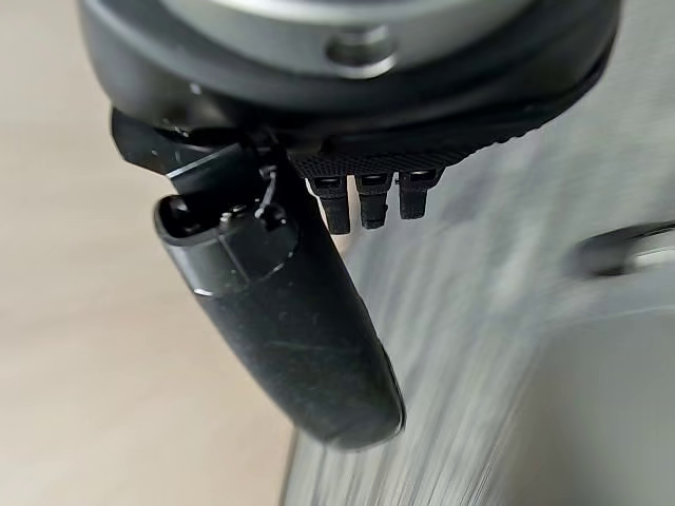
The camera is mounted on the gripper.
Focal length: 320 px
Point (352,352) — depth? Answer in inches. about 2.9 inches
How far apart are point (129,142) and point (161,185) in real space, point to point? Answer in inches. about 18.5 inches
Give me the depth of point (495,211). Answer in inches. about 23.8 inches
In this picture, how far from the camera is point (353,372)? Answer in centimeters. about 7.6 centimeters
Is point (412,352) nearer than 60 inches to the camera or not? yes
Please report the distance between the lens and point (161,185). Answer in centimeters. about 46.2 centimeters
